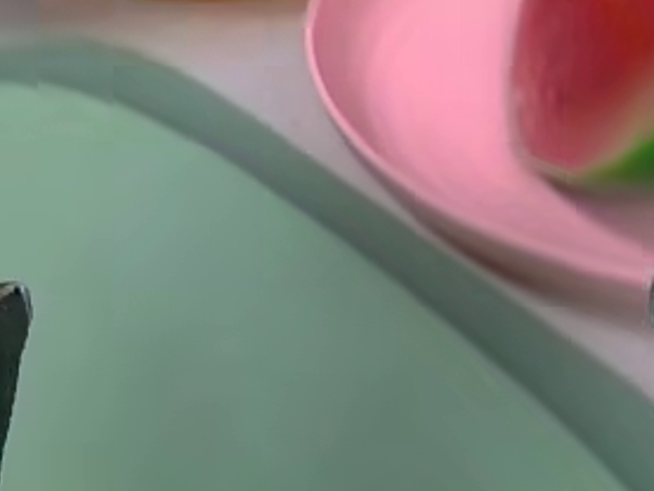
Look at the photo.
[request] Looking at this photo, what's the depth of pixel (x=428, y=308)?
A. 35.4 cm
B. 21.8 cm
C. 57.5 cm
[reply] B
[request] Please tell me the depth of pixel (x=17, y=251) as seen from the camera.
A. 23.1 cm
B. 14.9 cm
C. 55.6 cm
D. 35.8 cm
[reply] A
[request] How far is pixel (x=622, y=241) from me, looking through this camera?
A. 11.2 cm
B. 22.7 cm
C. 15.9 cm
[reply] B
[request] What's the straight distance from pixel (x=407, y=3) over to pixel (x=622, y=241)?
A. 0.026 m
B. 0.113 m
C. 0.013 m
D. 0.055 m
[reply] B
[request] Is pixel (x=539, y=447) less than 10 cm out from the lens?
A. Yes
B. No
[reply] B
